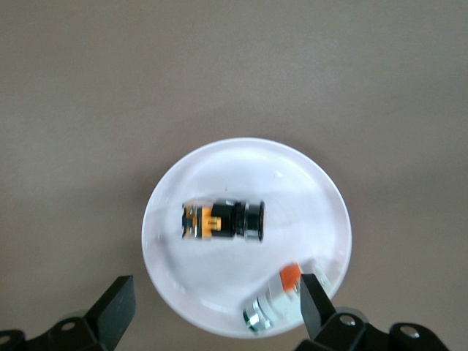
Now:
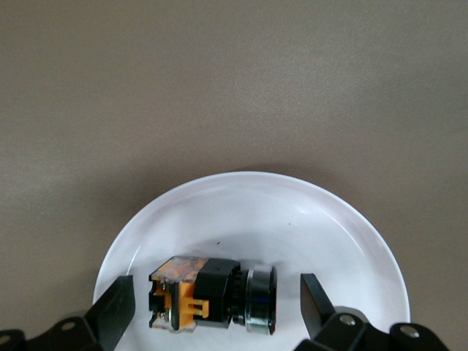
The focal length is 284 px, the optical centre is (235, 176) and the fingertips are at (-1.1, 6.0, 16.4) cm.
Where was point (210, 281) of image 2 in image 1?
[221, 208]
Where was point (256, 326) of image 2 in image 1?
[251, 237]
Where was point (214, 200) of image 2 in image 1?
[223, 159]
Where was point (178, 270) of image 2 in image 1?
[199, 202]
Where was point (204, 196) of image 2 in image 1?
[215, 157]
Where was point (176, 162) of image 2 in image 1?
[197, 133]
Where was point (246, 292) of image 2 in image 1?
[245, 216]
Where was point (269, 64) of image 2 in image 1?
[261, 67]
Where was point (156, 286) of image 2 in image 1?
[186, 212]
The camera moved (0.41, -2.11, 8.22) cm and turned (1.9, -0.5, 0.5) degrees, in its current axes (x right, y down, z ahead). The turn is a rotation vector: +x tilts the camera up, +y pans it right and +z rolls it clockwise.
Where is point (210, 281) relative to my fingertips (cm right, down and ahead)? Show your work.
Match in image 1: (221, 208)
Lens distortion: small
Corrected for the turn = (221, 208) rotated by (-1.9, 0.5, -0.5) degrees = (224, 218)
Disparity in y = 218 − 281 = -63 px
Pixels from centre = 218 − 176 = 42 px
Depth = (focal length × move down − pixels from centre × move ahead) / disparity = (284 × (-2.11) − 42 × 8.22) / (-63) = (-599.24 − 345.24) / (-63) = -944.48 / (-63) = 15.0 cm
Right of the camera = (x − centre x) × depth / focal length = (210 − 235) × 15.0 / 284 = -1.3 cm
Down from the camera = (y − centre y) × depth / focal length = (281 − 176) × 15.0 / 284 = 5.5 cm
From the fingertips = (right, down, depth) − fingertips = (-1.3, 5.5, 15.0) − (-1.1, 6.0, 16.4) = (-0.2, -0.5, -1.4) cm
Between the fingers? yes
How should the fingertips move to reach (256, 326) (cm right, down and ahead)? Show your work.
Match in image 1: (251, 237)
Lens distortion: small
Corrected for the turn = (251, 237) rotated by (-1.9, 0.5, -0.5) degrees = (254, 247)
Disparity in y = 247 − 326 = -79 px
Pixels from centre = 247 − 176 = 71 px
Depth = (focal length × move down − pixels from centre × move ahead) / disparity = (284 × (-2.11) − 71 × 8.22) / (-79) = (-599.24 − 583.62) / (-79) = -1182.86 / (-79) = 15.0 cm
Right of the camera = (x − centre x) × depth / focal length = (256 − 235) × 15.0 / 284 = 1.1 cm
Down from the camera = (y − centre y) × depth / focal length = (326 − 176) × 15.0 / 284 = 7.9 cm
From the fingertips = (right, down, depth) − fingertips = (1.1, 7.9, 15.0) − (-1.1, 6.0, 16.4) = (2.2, 1.9, -1.4) cm
Between the fingers? no
